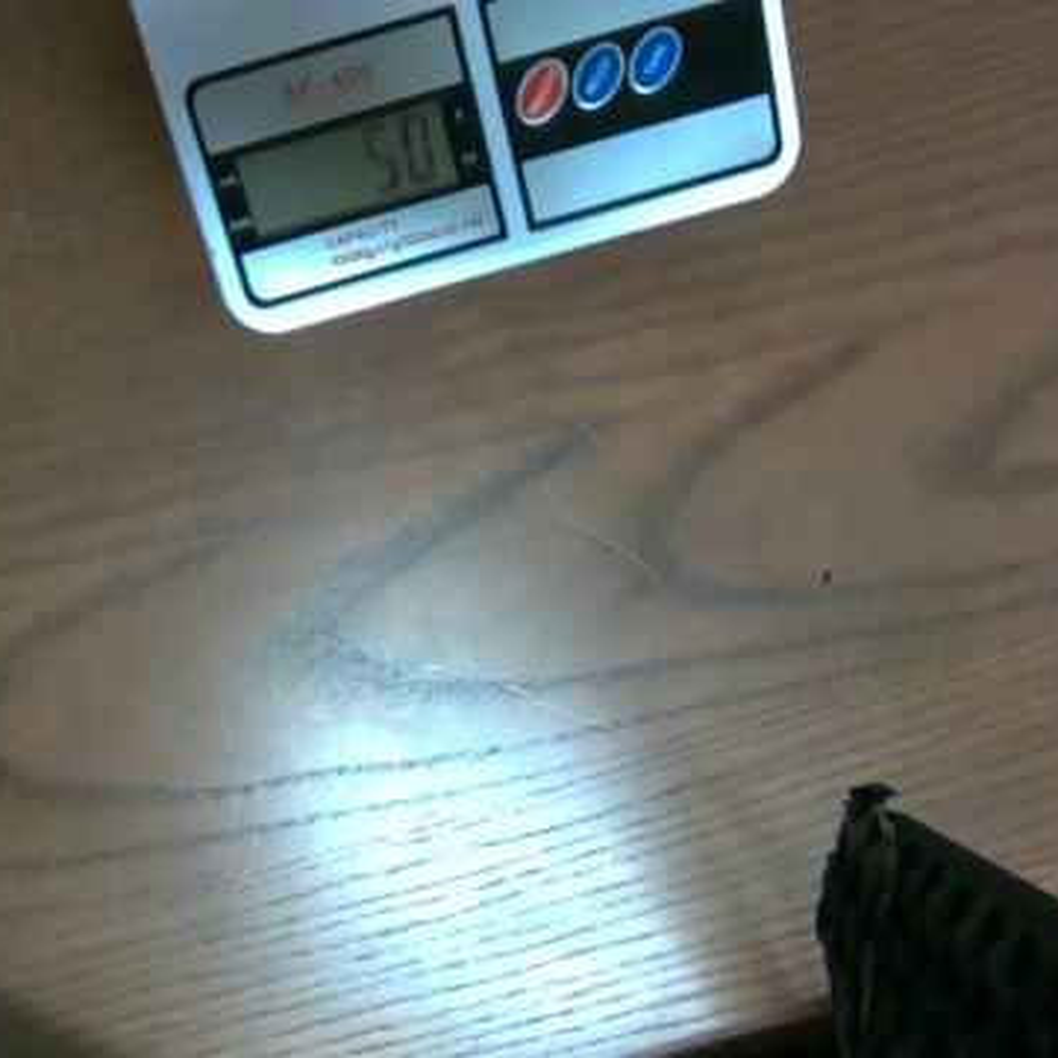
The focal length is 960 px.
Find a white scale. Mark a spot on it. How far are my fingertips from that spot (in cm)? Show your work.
Where the fingertips would meet: at (382, 868), depth ≈ 9.5 cm
White scale: at (427, 145), depth ≈ 23.4 cm
Forward = object depth - fingertip depth = 23.4 - 9.5 = 13.9 cm
Right of the fingertips ≈ 1.0 cm
Down from the fingertips ≈ -12.8 cm
Distance = √(forward² + right² + down²) = √(13.9² + 1.0² + (-12.8)²) = 18.9 cm
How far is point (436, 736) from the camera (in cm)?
27.8
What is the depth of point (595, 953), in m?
0.290
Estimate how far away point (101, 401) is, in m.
0.259
